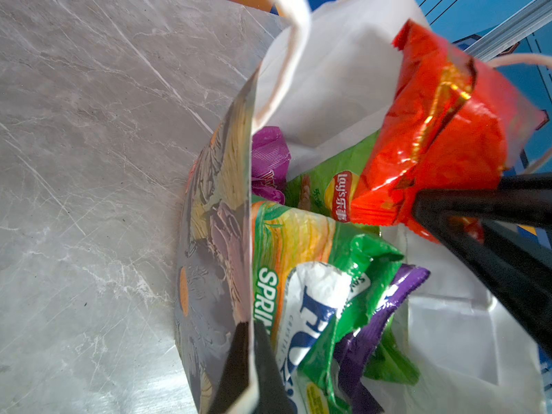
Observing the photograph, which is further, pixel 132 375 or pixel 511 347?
pixel 132 375

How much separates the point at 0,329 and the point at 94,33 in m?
0.376

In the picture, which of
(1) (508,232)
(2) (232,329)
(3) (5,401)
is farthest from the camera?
(3) (5,401)

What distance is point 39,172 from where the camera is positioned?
0.834 ft

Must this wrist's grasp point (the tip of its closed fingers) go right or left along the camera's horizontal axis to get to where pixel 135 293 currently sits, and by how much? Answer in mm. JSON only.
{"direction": "left", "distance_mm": 167}

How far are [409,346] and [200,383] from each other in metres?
0.139

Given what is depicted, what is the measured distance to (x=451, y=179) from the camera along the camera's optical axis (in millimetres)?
123

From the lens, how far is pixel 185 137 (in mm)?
343

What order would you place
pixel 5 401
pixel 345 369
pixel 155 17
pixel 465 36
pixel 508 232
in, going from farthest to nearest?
1. pixel 465 36
2. pixel 155 17
3. pixel 5 401
4. pixel 345 369
5. pixel 508 232

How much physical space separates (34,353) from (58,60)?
344 millimetres

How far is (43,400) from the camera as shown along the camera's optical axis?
0.222m

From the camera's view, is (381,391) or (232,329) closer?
(232,329)

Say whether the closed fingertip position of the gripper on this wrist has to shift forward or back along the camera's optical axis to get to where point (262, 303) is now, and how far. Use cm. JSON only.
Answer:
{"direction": "forward", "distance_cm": 2.8}

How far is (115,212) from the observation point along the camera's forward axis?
28.3 cm

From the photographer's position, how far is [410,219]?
0.462ft

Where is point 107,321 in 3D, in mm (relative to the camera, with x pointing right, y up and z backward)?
(-201, -128, -258)

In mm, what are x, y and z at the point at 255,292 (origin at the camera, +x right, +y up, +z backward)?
(-12, -43, -125)

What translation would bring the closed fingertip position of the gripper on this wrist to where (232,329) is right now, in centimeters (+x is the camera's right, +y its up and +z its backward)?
(-1.0, -0.5, -1.5)

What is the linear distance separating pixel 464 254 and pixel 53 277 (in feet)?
1.218

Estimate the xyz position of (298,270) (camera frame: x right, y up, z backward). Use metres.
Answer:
(0.010, -0.028, -0.112)

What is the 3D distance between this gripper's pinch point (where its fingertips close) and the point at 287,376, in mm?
39

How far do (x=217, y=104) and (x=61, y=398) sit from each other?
0.406 metres

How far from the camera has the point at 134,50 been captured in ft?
1.100

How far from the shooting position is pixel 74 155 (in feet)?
0.899

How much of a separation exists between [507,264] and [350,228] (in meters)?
0.075

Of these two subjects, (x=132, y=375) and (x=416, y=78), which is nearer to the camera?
(x=416, y=78)

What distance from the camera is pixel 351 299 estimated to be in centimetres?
11.4
